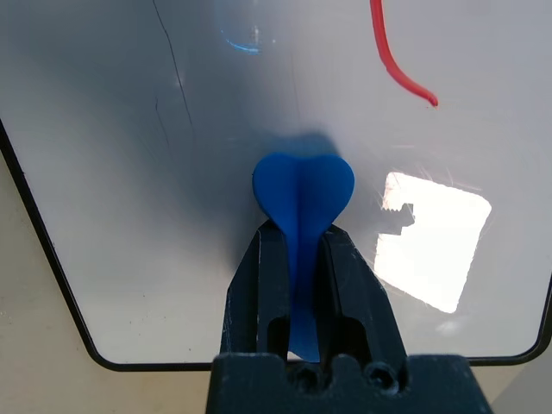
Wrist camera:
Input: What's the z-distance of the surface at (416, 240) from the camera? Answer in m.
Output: Close to 0.136 m.
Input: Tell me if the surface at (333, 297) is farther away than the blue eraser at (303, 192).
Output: No.
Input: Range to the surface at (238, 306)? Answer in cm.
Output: Approximately 8.2 cm.
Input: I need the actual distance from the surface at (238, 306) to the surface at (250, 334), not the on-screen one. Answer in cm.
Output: That's roughly 0.9 cm.
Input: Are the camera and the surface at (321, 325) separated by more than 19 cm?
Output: No.
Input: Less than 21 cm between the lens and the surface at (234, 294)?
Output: Yes.
